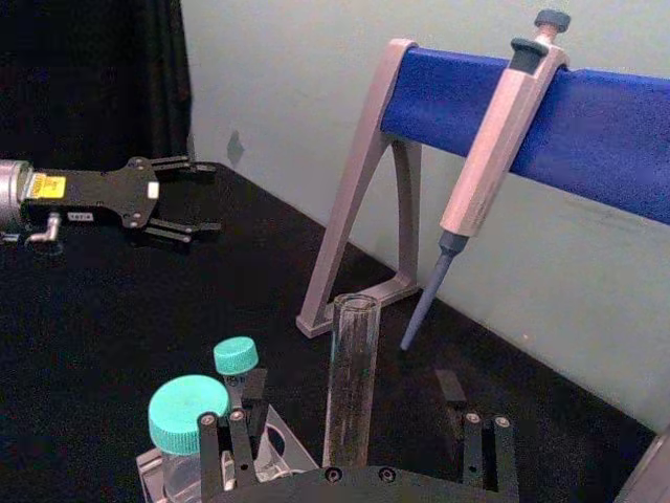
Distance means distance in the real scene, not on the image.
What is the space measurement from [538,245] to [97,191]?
15.65 inches

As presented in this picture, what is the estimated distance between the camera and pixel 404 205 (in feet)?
1.426

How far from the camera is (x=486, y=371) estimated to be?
391mm

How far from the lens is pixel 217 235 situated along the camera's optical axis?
0.355m

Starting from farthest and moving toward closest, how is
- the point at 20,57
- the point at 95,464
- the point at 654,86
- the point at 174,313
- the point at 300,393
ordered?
the point at 20,57 > the point at 174,313 > the point at 300,393 > the point at 95,464 > the point at 654,86

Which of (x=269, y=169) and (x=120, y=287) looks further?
(x=269, y=169)

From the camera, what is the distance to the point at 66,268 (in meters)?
0.496

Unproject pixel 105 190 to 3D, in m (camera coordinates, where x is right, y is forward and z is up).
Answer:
(-0.191, 0.344, 0.052)

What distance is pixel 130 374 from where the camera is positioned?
35.8 cm

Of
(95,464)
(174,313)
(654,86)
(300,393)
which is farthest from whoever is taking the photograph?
(174,313)

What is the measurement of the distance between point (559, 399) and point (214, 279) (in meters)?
0.383

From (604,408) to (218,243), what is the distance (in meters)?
0.476

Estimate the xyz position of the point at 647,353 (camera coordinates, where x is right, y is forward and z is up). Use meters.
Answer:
(0.263, 0.341, -0.085)

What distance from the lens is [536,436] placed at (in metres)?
0.330

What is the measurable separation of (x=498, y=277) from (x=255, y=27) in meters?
0.540

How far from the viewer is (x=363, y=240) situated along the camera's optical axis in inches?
22.96

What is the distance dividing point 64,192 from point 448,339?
0.378m

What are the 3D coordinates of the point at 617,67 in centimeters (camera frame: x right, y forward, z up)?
(21.7, 31.1, 14.0)

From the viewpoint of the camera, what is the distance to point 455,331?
1.445 ft

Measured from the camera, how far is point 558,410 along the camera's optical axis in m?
0.355

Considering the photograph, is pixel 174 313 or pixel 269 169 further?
pixel 269 169

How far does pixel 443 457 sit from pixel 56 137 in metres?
0.899
